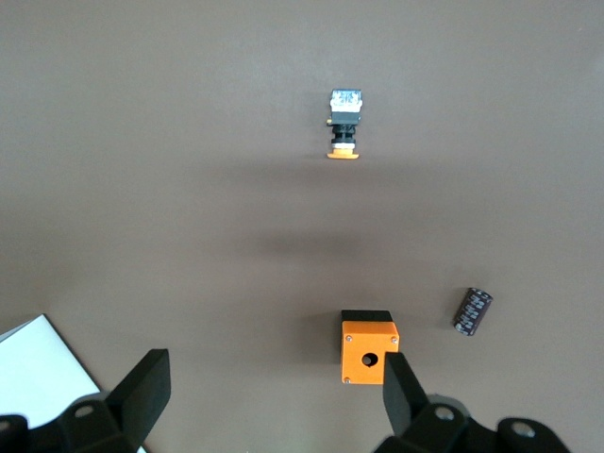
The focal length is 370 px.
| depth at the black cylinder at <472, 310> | 500 millimetres |
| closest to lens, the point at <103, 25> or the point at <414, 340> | the point at <103, 25> |
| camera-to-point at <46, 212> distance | 507 millimetres |
